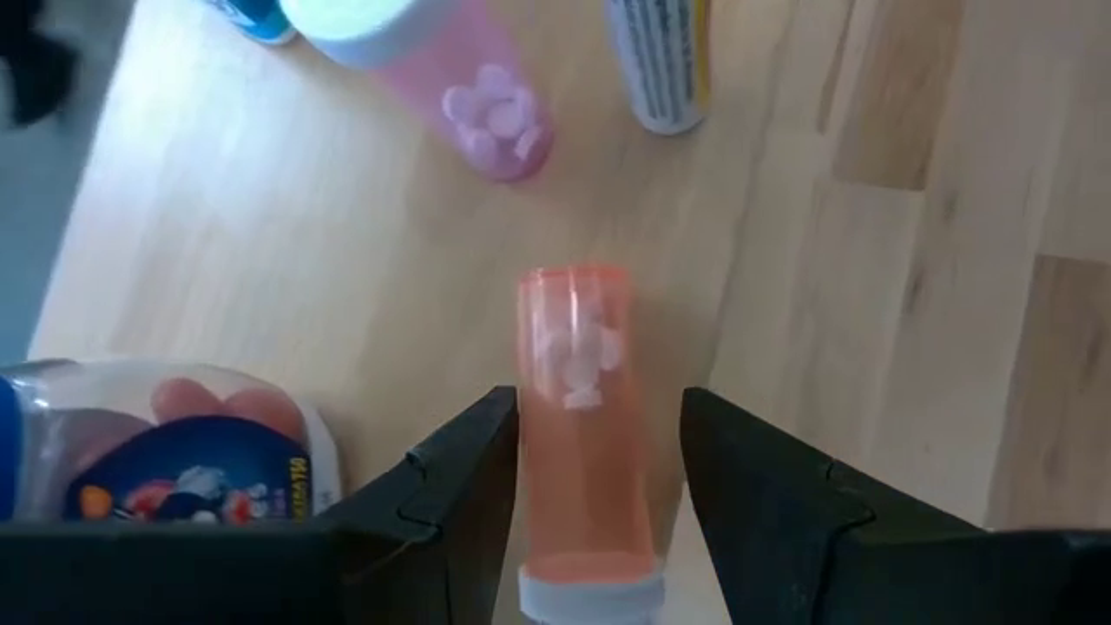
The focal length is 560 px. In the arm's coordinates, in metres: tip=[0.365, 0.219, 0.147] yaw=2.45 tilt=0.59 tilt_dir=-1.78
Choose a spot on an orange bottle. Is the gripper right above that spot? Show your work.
Orange bottle: at (582, 433)
Where the gripper would land: (611, 415)
Error right in the picture ~ -0.004 m
Error up in the picture ~ -0.003 m
Picture right, in the arm's axes = (cos(yaw), sin(yaw)) = (cos(2.45), sin(2.45)) = (-0.770, 0.638)
Picture up, in the arm's axes = (-sin(yaw), cos(yaw)) = (-0.638, -0.770)
Move = error right * picture right + error up * picture up = -0.004 * (-0.770, 0.638) + (-0.003) * (-0.638, -0.770) = (0.005, 0.000) m
Target = tip + move = (0.365, 0.219) + (0.005, 0.000) = (0.370, 0.219) m
Length of the move = sqrt(0.005**2 + 0.000**2) = 0.005 m
Lined up (within 0.02 m)? 0.005 < 0.02, so yes
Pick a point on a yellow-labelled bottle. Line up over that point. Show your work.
Yellow-labelled bottle: at (660, 63)
Where the gripper would land: (611, 415)
Error right in the picture ~ 0.015 m
Error up in the picture ~ 0.058 m
Picture right, in the arm's axes = (cos(yaw), sin(yaw)) = (cos(2.45), sin(2.45)) = (-0.770, 0.638)
Picture up, in the arm's axes = (-sin(yaw), cos(yaw)) = (-0.638, -0.770)
Move = error right * picture right + error up * picture up = 0.015 * (-0.770, 0.638) + 0.058 * (-0.638, -0.770) = (-0.049, -0.035) m
Target = tip + move = (0.365, 0.219) + (-0.049, -0.035) = (0.316, 0.184) m
Length of the move = sqrt((-0.049)**2 + (-0.035)**2) = 0.060 m
Lined up to begin with (within 0.02 m)? 0.060 >= 0.02, so no
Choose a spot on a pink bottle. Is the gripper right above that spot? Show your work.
Pink bottle: at (455, 78)
Where the gripper would land: (611, 415)
Error right in the picture ~ -0.017 m
Error up in the picture ~ 0.056 m
Picture right, in the arm's axes = (cos(yaw), sin(yaw)) = (cos(2.45), sin(2.45)) = (-0.770, 0.638)
Picture up, in the arm's axes = (-sin(yaw), cos(yaw)) = (-0.638, -0.770)
Move = error right * picture right + error up * picture up = -0.017 * (-0.770, 0.638) + 0.056 * (-0.638, -0.770) = (-0.023, -0.054) m
Target = tip + move = (0.365, 0.219) + (-0.023, -0.054) = (0.342, 0.165) m
Length of the move = sqrt((-0.023)**2 + (-0.054)**2) = 0.059 m
Lined up (within 0.02 m)? 0.059 >= 0.02, so no
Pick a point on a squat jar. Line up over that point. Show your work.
Squat jar: at (165, 441)
Where the gripper would land: (611, 415)
Error right in the picture ~ -0.060 m
Error up in the picture ~ -0.004 m
Picture right, in the arm's axes = (cos(yaw), sin(yaw)) = (cos(2.45), sin(2.45)) = (-0.770, 0.638)
Picture up, in the arm's axes = (-sin(yaw), cos(yaw)) = (-0.638, -0.770)
Move = error right * picture right + error up * picture up = -0.060 * (-0.770, 0.638) + (-0.004) * (-0.638, -0.770) = (0.049, -0.035) m
Target = tip + move = (0.365, 0.219) + (0.049, -0.035) = (0.414, 0.184) m
Length of the move = sqrt(0.049**2 + (-0.035)**2) = 0.060 m
Lined up to begin with (within 0.02 m)? 0.060 >= 0.02, so no
